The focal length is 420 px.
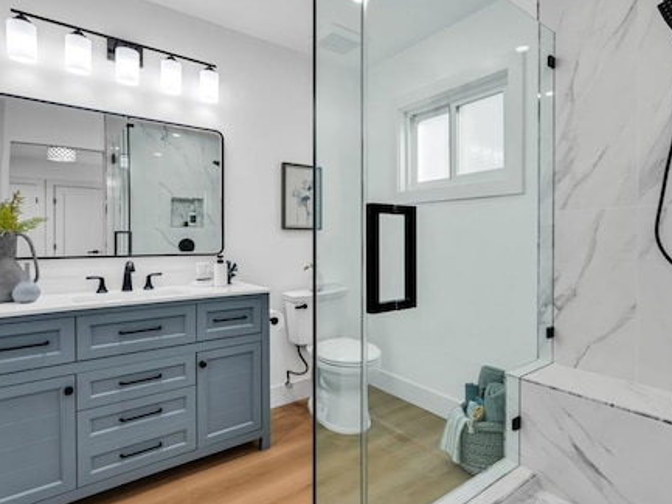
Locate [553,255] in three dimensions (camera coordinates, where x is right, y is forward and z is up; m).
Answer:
(1.01, 1.81, -0.01)

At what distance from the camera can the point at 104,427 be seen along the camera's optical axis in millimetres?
2008

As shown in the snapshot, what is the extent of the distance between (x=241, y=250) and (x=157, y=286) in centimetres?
53

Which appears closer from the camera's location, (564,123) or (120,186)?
(564,123)

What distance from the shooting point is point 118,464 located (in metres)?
2.04

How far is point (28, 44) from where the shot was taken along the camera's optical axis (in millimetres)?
2163

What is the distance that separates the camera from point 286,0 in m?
2.40

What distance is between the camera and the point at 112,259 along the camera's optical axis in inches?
96.9

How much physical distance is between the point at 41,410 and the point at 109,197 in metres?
1.09

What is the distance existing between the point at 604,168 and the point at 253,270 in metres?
2.15

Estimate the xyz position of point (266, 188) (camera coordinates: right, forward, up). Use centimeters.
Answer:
(-45, 295, 44)

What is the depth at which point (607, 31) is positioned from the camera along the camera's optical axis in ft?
5.16

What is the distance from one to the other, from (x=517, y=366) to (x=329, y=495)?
1.03m

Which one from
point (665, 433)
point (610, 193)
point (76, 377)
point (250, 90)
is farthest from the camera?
point (250, 90)

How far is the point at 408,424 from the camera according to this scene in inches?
61.3

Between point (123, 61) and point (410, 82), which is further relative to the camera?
point (123, 61)

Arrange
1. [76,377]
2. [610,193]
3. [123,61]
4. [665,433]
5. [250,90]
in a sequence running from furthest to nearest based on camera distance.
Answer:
1. [250,90]
2. [123,61]
3. [76,377]
4. [610,193]
5. [665,433]

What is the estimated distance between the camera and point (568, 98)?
1723mm

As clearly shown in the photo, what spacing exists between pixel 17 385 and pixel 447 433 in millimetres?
1703

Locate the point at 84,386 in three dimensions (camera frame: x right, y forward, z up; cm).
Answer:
(-104, 196, -57)

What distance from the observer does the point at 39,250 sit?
89.7 inches

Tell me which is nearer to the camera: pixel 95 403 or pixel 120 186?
pixel 95 403

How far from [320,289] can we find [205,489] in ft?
4.90
